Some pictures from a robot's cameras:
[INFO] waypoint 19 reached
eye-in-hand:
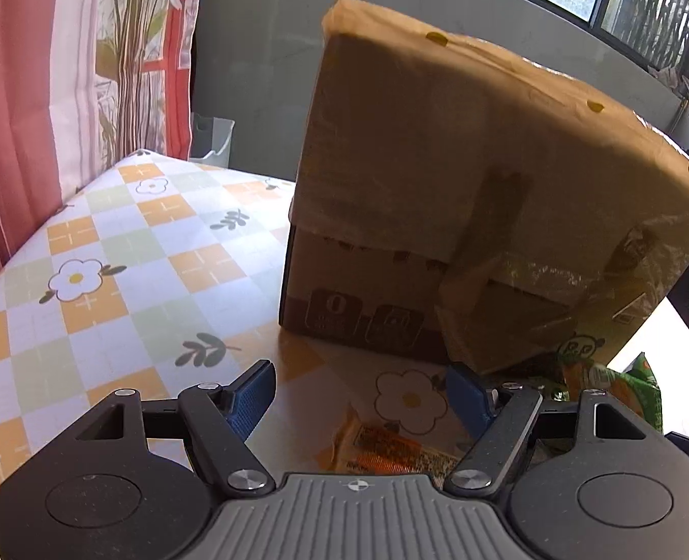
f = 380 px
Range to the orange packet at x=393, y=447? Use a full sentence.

The orange packet at x=393, y=447 appears at a camera distance of 20.4 centimetres.

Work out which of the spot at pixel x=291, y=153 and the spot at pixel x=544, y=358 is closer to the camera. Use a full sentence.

Looking at the spot at pixel x=291, y=153 and the spot at pixel x=544, y=358, what sits nearer the lens is the spot at pixel x=544, y=358.

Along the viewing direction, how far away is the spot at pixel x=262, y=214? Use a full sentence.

From the viewpoint of this photo, the spot at pixel x=262, y=214 is 41.0 centimetres away.

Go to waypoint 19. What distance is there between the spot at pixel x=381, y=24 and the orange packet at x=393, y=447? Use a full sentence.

The distance separating the spot at pixel x=381, y=24 and the orange packet at x=393, y=447 is roughly 22.6 centimetres.

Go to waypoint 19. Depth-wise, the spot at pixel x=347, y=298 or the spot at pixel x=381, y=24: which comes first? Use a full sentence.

For the spot at pixel x=347, y=298 versus the spot at pixel x=381, y=24, closer to the camera is the spot at pixel x=381, y=24.

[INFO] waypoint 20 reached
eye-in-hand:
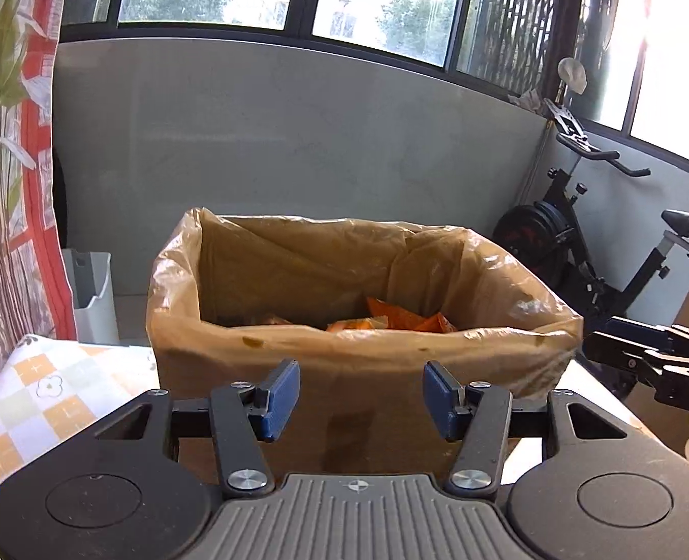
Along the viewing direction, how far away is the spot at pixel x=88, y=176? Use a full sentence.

Relative to the camera, the spot at pixel x=88, y=176 sits at a depth of 108.5 centimetres.

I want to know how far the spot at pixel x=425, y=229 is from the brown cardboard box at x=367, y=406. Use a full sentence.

The real-world distance between the spot at pixel x=425, y=229 and the brown cardboard box at x=367, y=406 is approximately 23.7 centimetres.

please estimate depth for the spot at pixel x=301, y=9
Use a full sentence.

The range from the camera to the spot at pixel x=301, y=9 is 120.6 centimetres.

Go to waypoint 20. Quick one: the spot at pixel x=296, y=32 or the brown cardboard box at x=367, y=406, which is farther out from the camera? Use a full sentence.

Of the brown cardboard box at x=367, y=406 and the spot at pixel x=296, y=32, the one with the larger depth is the spot at pixel x=296, y=32.

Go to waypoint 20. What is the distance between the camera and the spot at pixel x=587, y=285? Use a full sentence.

The spot at pixel x=587, y=285 sits 119.8 centimetres from the camera.

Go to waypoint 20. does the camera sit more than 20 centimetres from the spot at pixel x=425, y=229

yes

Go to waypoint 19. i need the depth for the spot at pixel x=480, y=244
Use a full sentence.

The estimated depth of the spot at pixel x=480, y=244 from the camera is 21.5 centimetres.

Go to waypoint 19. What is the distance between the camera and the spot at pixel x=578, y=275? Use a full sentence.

The spot at pixel x=578, y=275 sits 21.9 centimetres from the camera.

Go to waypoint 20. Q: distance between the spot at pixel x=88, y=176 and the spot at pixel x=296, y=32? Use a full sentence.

Measured in 3D, the distance from the spot at pixel x=88, y=176 to the spot at pixel x=296, y=32 is 94.7 centimetres.

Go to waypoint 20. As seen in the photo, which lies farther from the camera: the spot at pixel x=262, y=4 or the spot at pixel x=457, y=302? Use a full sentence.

Comparing how far the spot at pixel x=262, y=4 and the spot at pixel x=457, y=302 are from the camera, the farther is the spot at pixel x=262, y=4.

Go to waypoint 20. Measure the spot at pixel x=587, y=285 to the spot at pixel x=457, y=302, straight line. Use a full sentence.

The segment joining the spot at pixel x=587, y=285 and the spot at pixel x=457, y=302 has a length of 111.3 centimetres.

